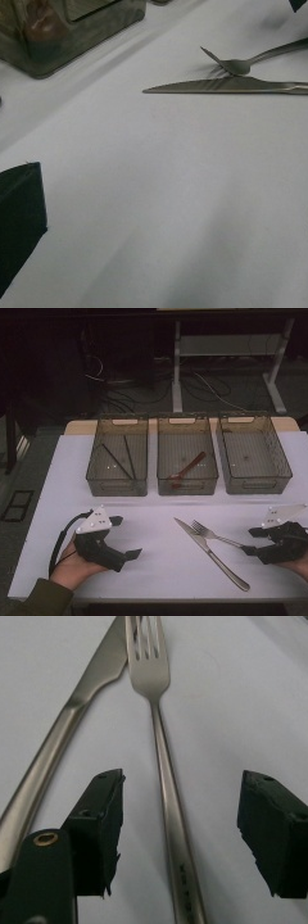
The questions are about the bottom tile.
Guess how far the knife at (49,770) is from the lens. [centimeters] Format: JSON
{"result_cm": 14.1}

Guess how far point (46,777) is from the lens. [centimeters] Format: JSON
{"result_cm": 14.0}

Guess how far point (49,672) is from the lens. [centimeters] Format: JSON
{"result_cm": 16.9}

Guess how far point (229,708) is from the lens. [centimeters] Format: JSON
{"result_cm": 15.5}

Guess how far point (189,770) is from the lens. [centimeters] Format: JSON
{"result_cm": 14.1}

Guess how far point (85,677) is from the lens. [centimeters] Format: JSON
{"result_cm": 16.5}

